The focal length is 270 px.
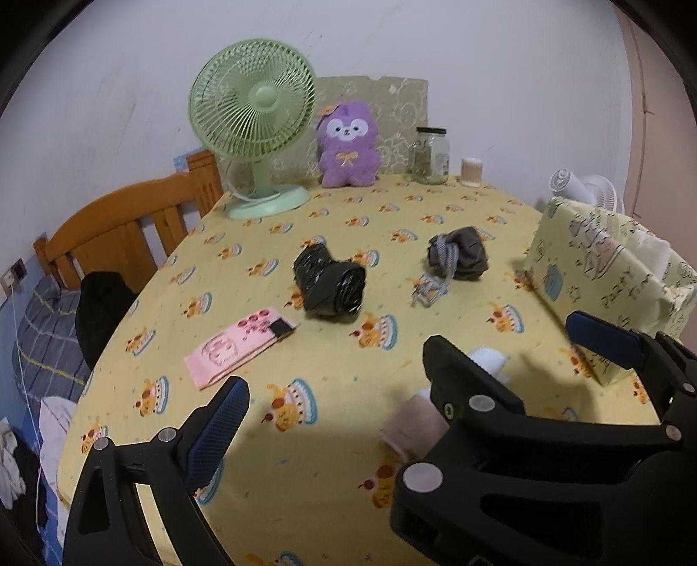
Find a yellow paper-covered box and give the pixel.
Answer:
(610, 278)

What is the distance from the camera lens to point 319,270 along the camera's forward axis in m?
0.226

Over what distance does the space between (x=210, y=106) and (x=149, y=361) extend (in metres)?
0.347

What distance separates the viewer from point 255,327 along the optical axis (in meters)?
0.207

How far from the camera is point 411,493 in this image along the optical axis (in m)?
0.039

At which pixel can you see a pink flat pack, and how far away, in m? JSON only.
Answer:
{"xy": [237, 348], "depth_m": 0.189}

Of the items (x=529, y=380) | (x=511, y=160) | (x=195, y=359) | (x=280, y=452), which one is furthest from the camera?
(x=511, y=160)

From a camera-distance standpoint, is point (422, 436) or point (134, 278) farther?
point (134, 278)

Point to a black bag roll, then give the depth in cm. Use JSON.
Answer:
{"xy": [330, 283], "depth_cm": 19.9}

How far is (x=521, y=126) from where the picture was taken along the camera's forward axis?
563 millimetres

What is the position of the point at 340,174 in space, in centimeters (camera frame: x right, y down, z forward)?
(-2.5, -28.5, 53.7)

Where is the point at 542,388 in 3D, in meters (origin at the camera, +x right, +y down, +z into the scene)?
(0.137, 0.060, 0.151)

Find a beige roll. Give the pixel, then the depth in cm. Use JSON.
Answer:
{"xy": [407, 428], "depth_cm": 13.7}

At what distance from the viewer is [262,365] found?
0.615ft

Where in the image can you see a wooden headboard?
[126,217]

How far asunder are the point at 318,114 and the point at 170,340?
585mm

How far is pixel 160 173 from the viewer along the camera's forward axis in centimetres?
52.9

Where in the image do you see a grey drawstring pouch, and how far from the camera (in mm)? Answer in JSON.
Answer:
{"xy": [461, 257], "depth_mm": 232}

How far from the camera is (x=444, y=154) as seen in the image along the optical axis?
1.717ft

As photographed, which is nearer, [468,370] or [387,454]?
[468,370]

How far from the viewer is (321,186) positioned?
579 mm

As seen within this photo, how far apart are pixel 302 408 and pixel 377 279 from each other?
15.0cm

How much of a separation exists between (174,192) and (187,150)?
117mm
